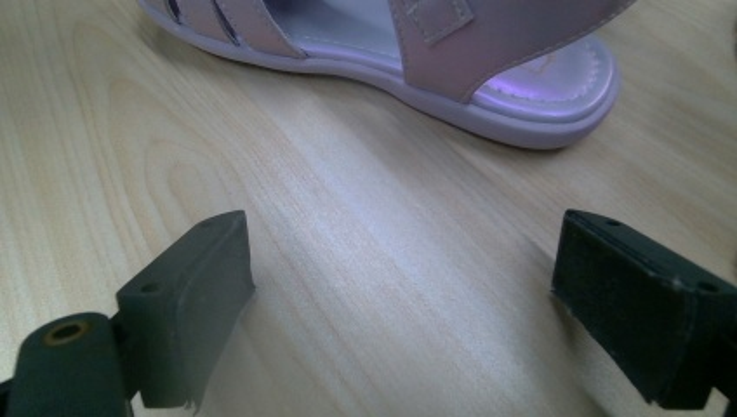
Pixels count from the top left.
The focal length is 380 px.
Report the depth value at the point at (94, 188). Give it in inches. Its depth is about 4.6 in.
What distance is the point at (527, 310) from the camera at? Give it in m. 0.098 m, roughly.
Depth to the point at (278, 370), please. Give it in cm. Looks like 9.2 cm.
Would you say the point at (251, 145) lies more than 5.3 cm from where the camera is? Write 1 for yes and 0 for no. 1
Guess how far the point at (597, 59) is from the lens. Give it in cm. Its depth is about 12.2 cm.
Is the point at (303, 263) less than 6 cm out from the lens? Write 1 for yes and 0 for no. 0
